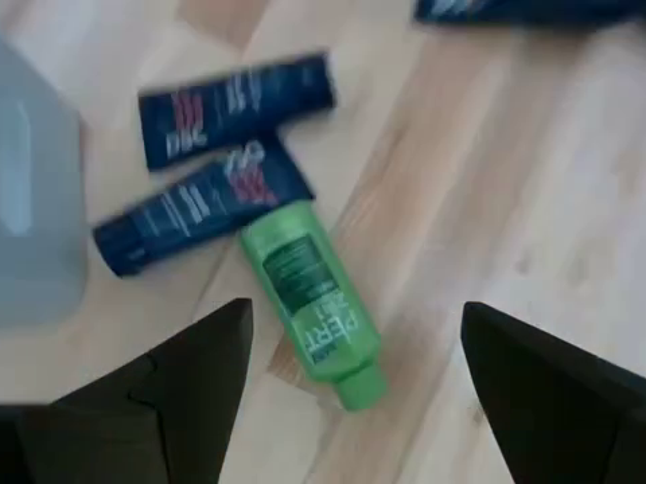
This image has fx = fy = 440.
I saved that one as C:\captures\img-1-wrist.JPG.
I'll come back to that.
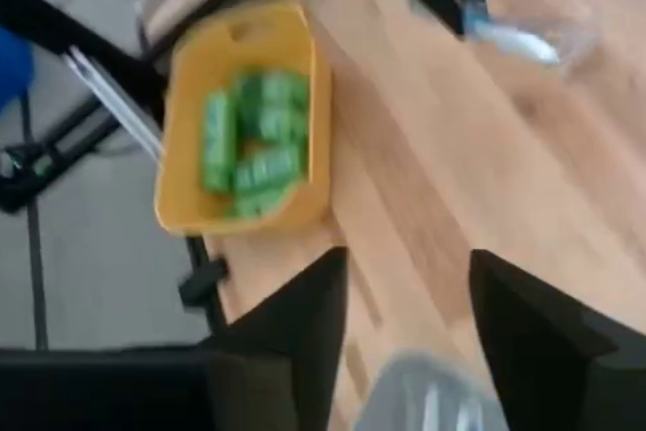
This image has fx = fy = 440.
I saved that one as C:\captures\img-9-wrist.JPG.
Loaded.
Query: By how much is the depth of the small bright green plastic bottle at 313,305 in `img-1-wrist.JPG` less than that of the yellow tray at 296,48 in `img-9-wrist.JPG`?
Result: 23.0 centimeters
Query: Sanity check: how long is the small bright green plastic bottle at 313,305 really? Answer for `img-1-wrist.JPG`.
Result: ~9.7 centimeters
